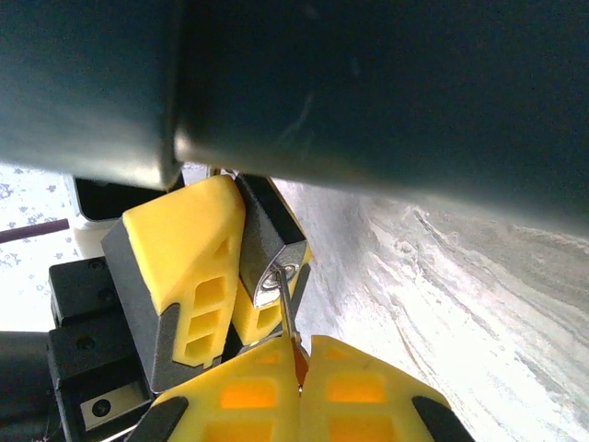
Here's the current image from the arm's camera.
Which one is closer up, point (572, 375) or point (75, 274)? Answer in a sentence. Of point (572, 375) and point (75, 274), the lower depth value goes to point (572, 375).
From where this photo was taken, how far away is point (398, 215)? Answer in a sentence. Point (398, 215) has a depth from the camera of 157 millimetres.
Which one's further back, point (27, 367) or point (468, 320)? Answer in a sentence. For point (27, 367) versus point (468, 320), the deeper object is point (27, 367).
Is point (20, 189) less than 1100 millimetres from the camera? yes
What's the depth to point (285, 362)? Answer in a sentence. The distance between the lens and point (285, 362) is 77 millimetres.
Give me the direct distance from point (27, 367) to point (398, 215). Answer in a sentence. Point (398, 215) lies at a distance from point (27, 367) of about 193 millimetres.
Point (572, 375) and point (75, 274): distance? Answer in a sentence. The Euclidean distance from point (572, 375) to point (75, 274) measures 166 millimetres.
